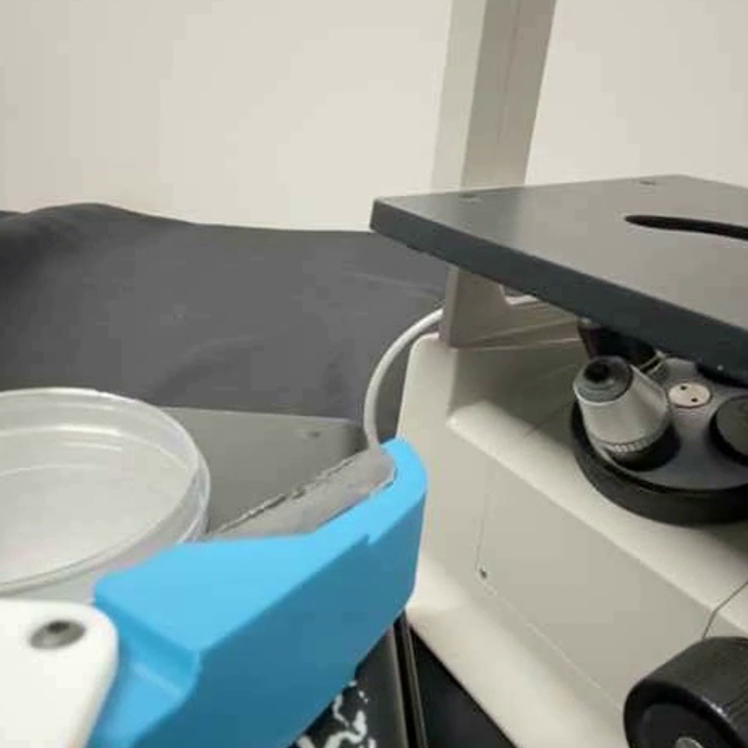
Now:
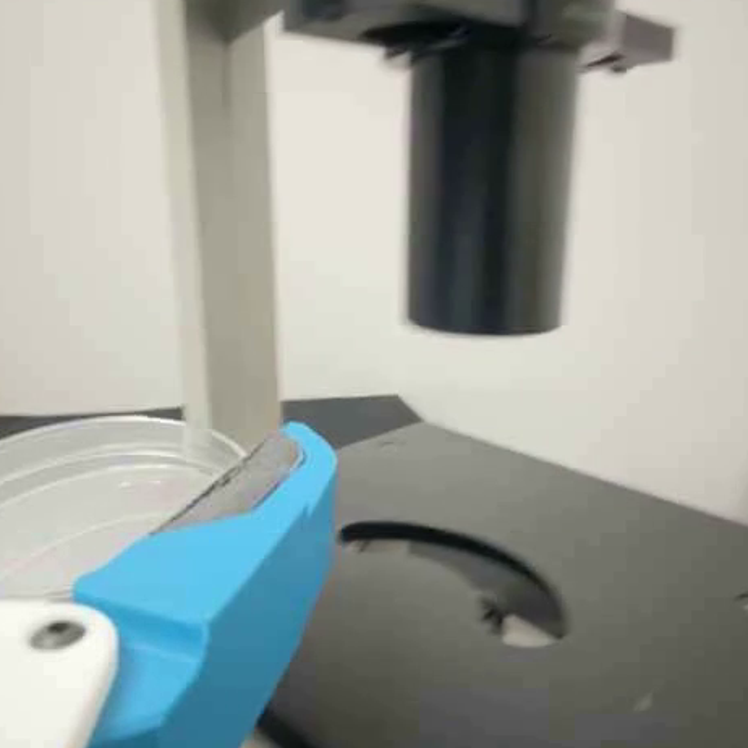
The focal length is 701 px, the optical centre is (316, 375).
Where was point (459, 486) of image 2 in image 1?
[739, 206]
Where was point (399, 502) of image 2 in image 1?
[679, 209]
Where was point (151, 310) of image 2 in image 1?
[315, 124]
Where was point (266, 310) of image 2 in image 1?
[543, 20]
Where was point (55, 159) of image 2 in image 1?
out of view
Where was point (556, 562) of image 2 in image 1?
out of view
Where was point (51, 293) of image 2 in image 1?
[220, 98]
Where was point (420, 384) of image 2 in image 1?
hidden
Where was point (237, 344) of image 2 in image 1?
[508, 53]
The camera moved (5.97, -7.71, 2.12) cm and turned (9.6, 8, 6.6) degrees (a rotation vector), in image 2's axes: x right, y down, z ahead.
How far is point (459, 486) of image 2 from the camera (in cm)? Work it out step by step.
In image 1: (739, 206)
Lens distortion: too large to triangulate
Estimated depth ~ 28.1 cm
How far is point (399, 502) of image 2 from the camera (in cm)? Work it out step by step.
In image 1: (679, 209)
Lens distortion: small
With the camera's turn undone = (679, 209) rotated by (-9.6, -8, -6.6) degrees = (542, 304)
Shift in y = 304 - 502 = -198 px
Pixels from centre = 304 - 375 = -71 px
Depth = (focal length * move down - pixels from centre * move ahead) / shift = (701 * (-7.71) - (-71) * 2.12) / (-198) = (-5404.71 - (-150.52)) / (-198) = -5254.19 / (-198) = 26.5 cm
